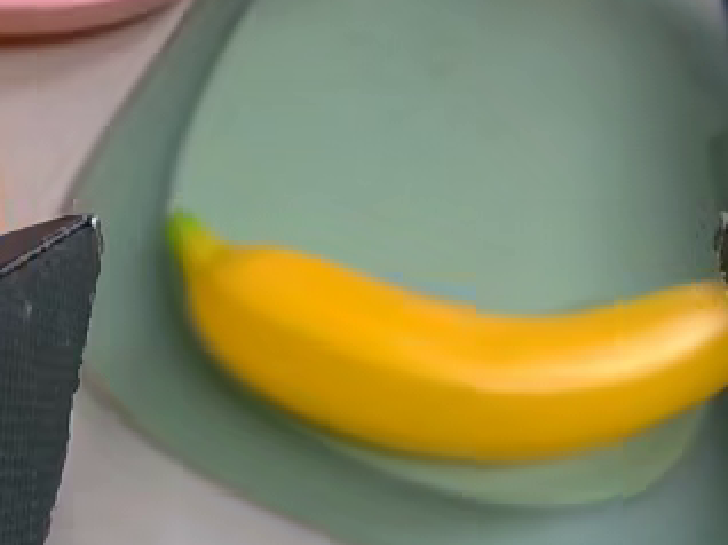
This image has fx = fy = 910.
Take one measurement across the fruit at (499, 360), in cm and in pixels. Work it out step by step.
Physical span ≈ 12.8 cm
Edge pixels: (192, 321), (721, 388)
Span in the image = √((721 − 192)² + (388 − 321)²) = 533 px
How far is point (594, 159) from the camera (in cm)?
30.6
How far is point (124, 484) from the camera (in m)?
0.190
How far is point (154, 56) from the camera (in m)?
0.289
